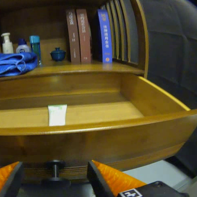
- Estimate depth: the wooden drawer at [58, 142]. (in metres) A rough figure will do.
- Its depth is about 0.13 metres.
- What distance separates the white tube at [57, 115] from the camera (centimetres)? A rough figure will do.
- That's 31 centimetres.
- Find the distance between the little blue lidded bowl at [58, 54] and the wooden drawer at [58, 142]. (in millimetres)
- 461 millimetres or so.
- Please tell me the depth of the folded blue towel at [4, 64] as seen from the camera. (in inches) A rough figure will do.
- Close to 11 inches.
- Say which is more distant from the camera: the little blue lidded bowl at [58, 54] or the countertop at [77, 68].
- It's the little blue lidded bowl.
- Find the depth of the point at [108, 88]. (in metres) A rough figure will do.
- 0.47 metres or so.
